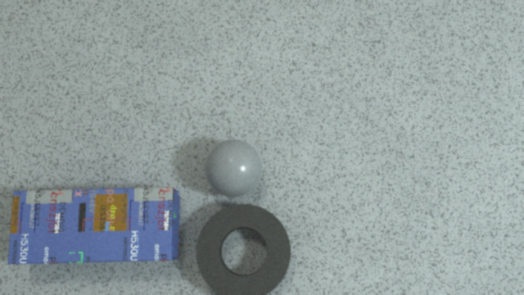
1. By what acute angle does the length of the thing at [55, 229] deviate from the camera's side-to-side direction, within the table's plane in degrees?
1
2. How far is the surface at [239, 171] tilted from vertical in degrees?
67
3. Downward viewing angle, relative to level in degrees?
78
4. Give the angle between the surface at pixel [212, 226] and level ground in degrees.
0
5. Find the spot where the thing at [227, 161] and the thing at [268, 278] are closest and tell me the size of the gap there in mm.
5
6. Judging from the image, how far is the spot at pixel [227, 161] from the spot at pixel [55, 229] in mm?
119
